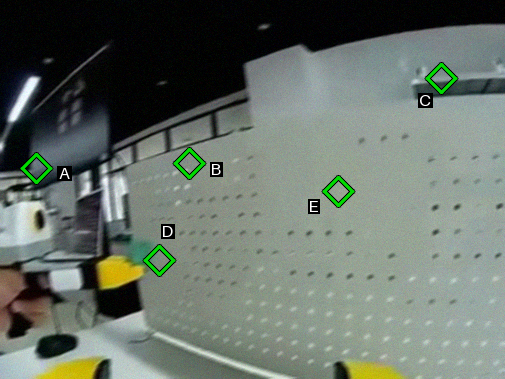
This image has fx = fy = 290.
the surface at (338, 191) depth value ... 0.33m
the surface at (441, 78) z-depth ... 1.79m
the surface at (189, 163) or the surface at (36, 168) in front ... the surface at (189, 163)
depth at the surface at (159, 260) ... 0.53m
